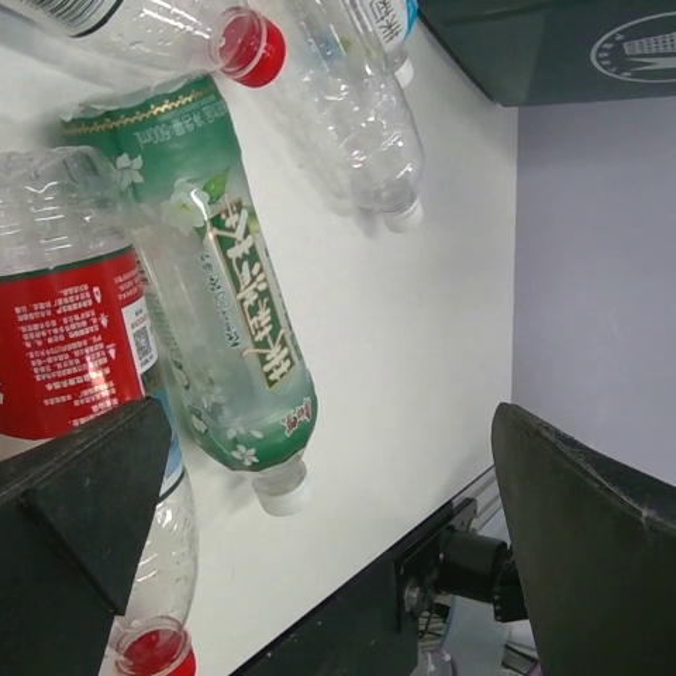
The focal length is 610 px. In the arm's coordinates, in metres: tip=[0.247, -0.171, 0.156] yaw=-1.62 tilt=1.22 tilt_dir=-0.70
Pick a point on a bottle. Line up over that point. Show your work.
Bottle: pixel (161, 130)
Where the gripper would land: (89, 388)
Gap right in the image ≈ 0.032 m
Gap up in the image ≈ 0.091 m
Image right, in the arm's axes = (cos(yaw), sin(yaw)) = (cos(-1.62), sin(-1.62)) = (-0.049, -0.999)
Image up, in the arm's axes = (-sin(yaw), cos(yaw)) = (0.999, -0.049)
Move = gap right * image right + gap up * image up = 0.032 * (-0.049, -0.999) + 0.091 * (0.999, -0.049) = (0.089, -0.036) m
New position = tip + move = (0.247, -0.171) + (0.089, -0.036) = (0.336, -0.207) m
Length of the move = sqrt(0.089^2 + (-0.036)^2) = 0.096 m
Lined up before the move (within 0.02 m)? 0.096 >= 0.02, so no
